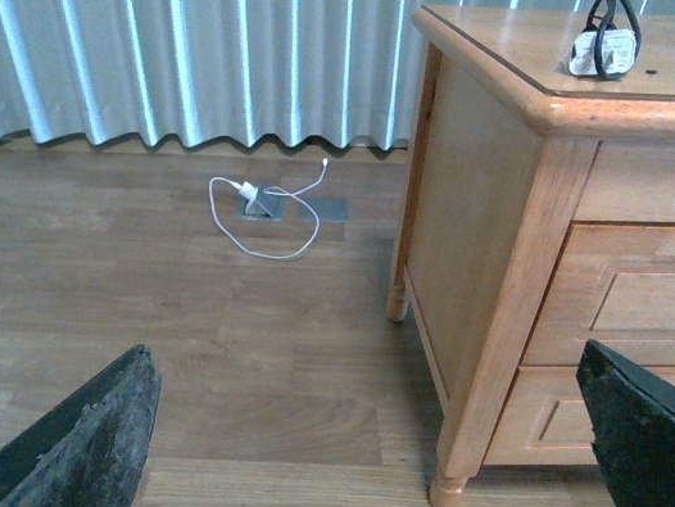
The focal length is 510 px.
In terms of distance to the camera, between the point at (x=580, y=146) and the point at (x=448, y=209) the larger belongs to the point at (x=448, y=209).
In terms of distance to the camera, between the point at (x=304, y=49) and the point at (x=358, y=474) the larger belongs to the point at (x=304, y=49).
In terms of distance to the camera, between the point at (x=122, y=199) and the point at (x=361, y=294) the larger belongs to the point at (x=122, y=199).
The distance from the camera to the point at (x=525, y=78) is 37 cm.
